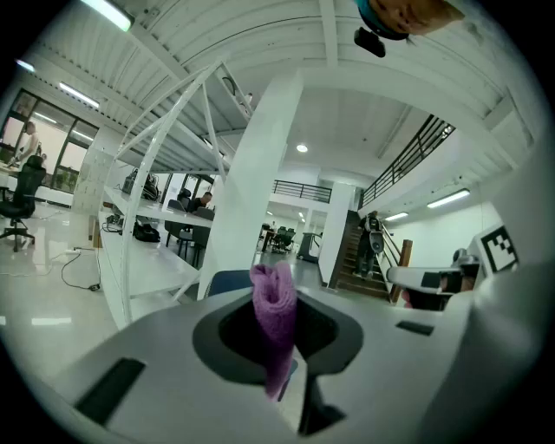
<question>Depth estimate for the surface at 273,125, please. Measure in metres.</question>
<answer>0.73</answer>
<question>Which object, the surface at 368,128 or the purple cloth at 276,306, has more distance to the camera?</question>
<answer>surface at 368,128</answer>
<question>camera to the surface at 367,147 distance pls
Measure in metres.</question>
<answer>4.53</answer>
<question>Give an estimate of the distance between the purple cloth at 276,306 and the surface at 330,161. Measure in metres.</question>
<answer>6.86</answer>
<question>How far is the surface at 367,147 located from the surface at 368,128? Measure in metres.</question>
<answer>1.02</answer>
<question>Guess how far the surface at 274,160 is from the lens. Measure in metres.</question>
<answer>0.85</answer>
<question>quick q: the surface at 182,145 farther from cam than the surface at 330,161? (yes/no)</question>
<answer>no</answer>
